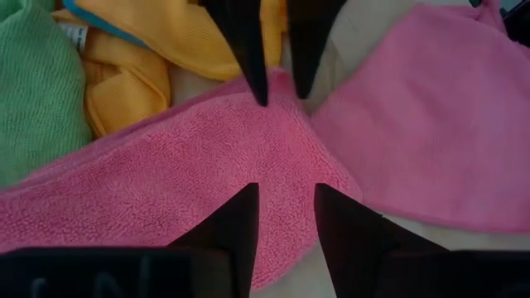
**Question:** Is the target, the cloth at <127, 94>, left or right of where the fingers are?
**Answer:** left

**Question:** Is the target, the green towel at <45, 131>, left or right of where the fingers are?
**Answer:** left

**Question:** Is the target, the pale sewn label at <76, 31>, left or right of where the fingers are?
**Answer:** left

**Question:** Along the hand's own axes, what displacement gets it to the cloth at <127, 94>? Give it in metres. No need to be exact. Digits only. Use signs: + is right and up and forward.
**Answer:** (-0.12, 0.03, 0.11)

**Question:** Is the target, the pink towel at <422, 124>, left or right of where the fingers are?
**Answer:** right

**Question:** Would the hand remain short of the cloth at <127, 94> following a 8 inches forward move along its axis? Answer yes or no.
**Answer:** No.

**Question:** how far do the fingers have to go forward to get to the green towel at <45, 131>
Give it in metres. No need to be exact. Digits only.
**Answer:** 0.07

